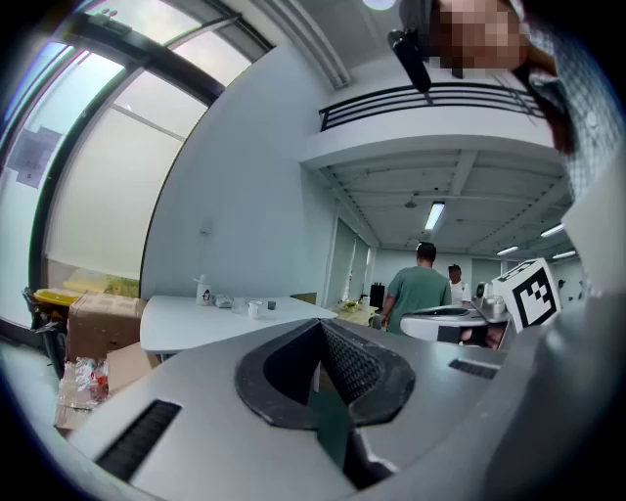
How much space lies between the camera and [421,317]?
148 millimetres

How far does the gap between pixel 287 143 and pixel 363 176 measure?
50.56 inches

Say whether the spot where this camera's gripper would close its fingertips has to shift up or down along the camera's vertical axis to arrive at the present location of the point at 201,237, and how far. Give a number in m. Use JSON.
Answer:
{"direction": "up", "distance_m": 0.138}

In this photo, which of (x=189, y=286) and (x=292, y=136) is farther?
(x=292, y=136)

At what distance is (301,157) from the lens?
1.735m

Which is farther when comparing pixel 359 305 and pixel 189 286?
pixel 359 305

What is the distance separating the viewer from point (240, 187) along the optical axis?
1118 millimetres

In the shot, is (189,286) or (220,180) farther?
(220,180)

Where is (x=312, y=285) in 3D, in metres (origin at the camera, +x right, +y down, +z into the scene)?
(-0.043, 0.536, 2.140)

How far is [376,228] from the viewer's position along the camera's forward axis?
14.113ft

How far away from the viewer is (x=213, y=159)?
2.925ft

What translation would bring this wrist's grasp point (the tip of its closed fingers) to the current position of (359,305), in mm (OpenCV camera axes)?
(801, 992, 2443)

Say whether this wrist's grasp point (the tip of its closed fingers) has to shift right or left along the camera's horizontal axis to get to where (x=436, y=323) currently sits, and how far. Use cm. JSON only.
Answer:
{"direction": "right", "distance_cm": 12.7}

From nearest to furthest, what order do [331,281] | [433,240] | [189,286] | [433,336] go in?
[433,336] < [189,286] < [331,281] < [433,240]

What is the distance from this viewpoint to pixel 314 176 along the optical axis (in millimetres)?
2019

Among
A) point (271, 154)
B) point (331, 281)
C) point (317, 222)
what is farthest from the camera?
point (331, 281)

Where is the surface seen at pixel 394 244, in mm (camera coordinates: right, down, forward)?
(3002, -189, 5198)

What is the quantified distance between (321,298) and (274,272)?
3.894 ft

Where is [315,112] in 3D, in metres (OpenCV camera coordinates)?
(0.000, -2.254, 1.902)

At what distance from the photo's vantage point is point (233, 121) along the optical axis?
941 mm

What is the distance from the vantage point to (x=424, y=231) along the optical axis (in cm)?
357.2

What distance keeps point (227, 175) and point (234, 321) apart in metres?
1.066

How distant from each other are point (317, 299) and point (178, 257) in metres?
1.943

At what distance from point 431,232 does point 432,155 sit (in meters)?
2.825

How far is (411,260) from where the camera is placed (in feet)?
15.746

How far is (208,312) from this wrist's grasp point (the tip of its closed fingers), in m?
0.859

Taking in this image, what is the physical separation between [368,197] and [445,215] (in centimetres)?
173.0
